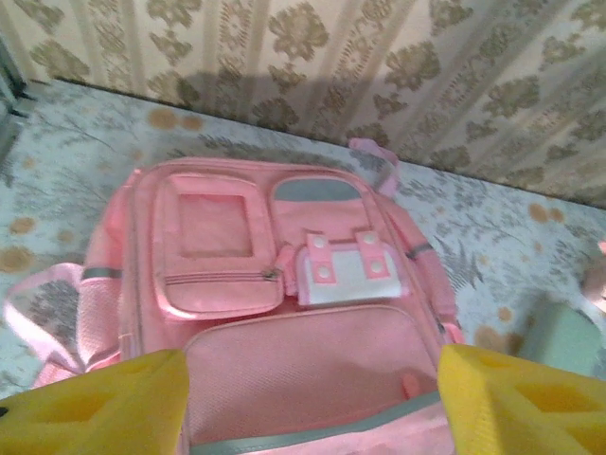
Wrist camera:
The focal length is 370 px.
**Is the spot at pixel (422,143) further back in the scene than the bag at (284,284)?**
Yep

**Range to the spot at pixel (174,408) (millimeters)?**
86 millimeters

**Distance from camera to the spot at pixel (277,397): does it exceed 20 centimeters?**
Yep

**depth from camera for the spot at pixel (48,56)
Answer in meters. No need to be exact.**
0.46 meters

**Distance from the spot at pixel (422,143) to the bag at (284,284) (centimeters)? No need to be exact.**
33 centimeters

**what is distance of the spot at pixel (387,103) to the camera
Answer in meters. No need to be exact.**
0.49 meters

